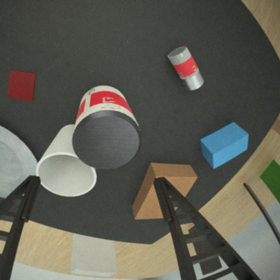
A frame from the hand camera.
(1) How much distance separates the camera from the block at x=224, y=145, in inches? Digits only.
Solution: 12.0
(2) Give the 3D distance separating point x=84, y=38 and the cup at x=64, y=167. In inches, please. Digits only.
Solution: 8.0
(3) In the actual world, point x=198, y=114 is how far from the can at x=105, y=130, in inches? Digits only.
Solution: 8.4
(4) What is the distance between the camera and the battery at x=186, y=68, in inches? Digits only.
Solution: 8.8
(5) depth of the can at x=105, y=130
In inches, please. Digits only.
Solution: 6.2
